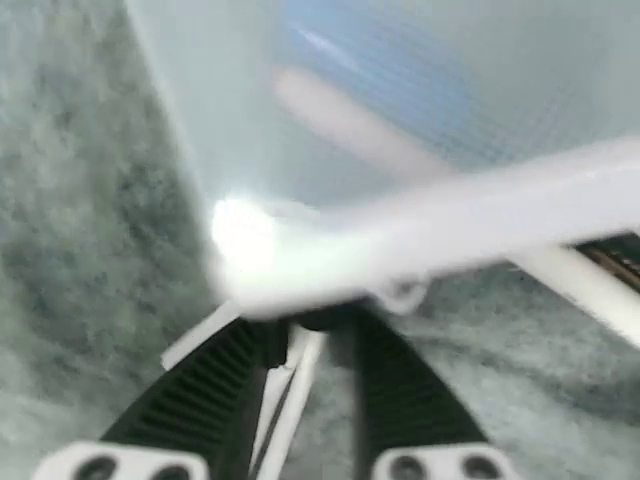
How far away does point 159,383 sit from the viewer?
0.303ft

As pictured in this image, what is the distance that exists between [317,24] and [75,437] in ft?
0.456

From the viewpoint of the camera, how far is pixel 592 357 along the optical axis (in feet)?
0.398

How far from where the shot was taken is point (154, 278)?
0.119 m

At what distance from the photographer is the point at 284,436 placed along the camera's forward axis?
127mm

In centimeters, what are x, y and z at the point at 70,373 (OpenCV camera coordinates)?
(-7.5, 3.9, 13.1)

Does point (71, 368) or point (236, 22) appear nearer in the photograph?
point (236, 22)

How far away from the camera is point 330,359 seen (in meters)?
0.119

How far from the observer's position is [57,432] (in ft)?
0.460

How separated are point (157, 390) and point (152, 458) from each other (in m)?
0.018

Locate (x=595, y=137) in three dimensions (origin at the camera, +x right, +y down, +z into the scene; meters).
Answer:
(0.058, -0.023, 0.099)

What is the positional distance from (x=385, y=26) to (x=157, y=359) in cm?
10.4

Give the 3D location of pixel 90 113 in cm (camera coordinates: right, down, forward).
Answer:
(-5.5, -2.9, 10.5)

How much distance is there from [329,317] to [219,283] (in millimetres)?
30

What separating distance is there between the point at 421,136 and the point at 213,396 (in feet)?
0.234

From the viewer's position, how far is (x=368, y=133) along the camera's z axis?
0.333ft

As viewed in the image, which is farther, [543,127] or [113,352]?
[113,352]

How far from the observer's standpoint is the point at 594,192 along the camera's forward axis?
0.103 metres

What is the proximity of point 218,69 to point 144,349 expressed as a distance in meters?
0.079

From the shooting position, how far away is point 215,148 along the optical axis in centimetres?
10.5
